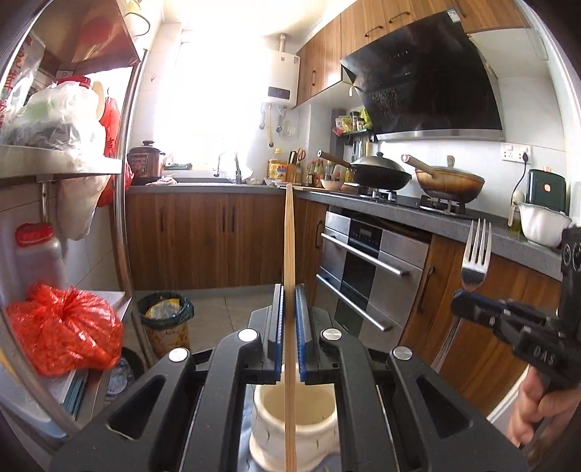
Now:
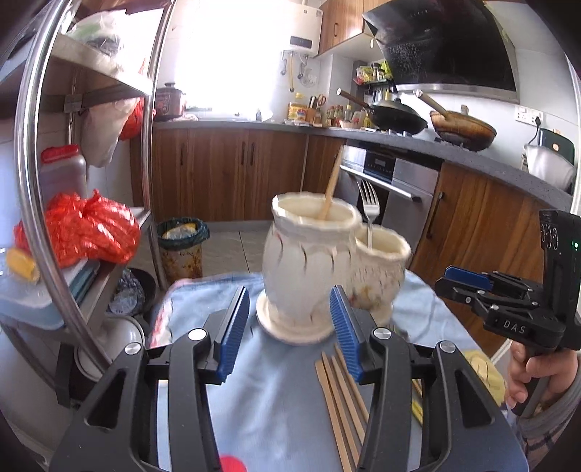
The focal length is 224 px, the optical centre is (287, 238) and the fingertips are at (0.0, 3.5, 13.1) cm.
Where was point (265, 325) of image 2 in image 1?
[259, 462]
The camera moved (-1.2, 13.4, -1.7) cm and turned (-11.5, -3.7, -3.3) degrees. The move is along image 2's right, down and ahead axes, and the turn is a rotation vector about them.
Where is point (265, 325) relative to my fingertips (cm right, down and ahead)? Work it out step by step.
In image 1: (259, 462)
Lens distortion: too large to triangulate
Depth by eye ≈ 23.5 cm
Right of the camera ≈ -2.4 cm
Down from the camera ≈ 9.7 cm
Offset = (right, down, depth) - fingertips = (-2.4, 9.7, 23.5) - (0.0, 3.5, 13.1) = (-2.4, 6.2, 10.4) cm
Between the fingers? no
